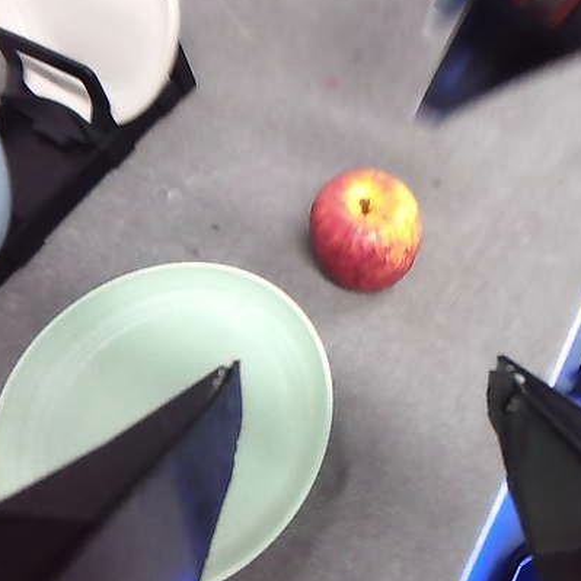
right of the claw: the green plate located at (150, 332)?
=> nope
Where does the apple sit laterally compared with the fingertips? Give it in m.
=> left by 0.002 meters
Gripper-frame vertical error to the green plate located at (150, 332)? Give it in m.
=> down by 0.134 meters
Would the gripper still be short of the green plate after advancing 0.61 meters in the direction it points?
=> nope
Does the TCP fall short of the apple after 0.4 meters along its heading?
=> nope
